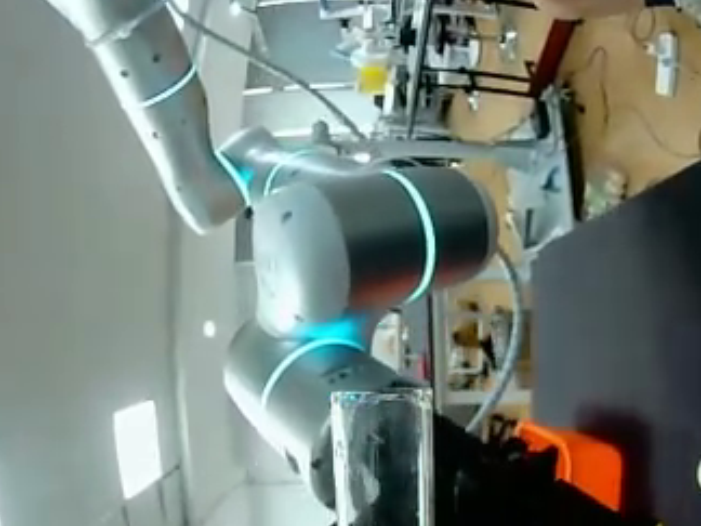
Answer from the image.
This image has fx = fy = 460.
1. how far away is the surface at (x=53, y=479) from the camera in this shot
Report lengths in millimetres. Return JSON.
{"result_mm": 1831}
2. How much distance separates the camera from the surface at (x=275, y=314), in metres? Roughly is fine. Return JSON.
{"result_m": 0.32}
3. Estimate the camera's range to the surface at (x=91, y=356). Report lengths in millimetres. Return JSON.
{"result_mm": 2447}
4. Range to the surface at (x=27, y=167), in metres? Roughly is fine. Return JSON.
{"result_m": 1.91}
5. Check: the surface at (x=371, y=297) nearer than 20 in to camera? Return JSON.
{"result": true}
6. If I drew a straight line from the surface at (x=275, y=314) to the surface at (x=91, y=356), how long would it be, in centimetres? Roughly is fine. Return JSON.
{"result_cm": 265}
